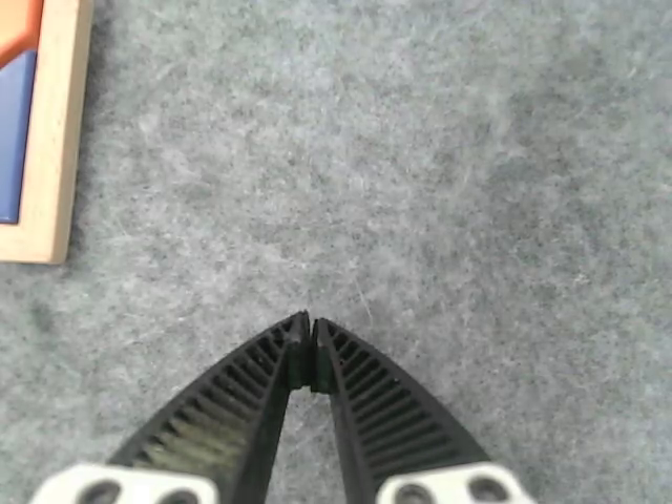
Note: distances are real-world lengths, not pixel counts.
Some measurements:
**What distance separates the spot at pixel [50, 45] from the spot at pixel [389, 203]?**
10.3 cm

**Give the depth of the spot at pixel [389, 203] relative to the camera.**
14.3 cm

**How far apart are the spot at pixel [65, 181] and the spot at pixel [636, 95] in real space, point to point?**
17.3 cm

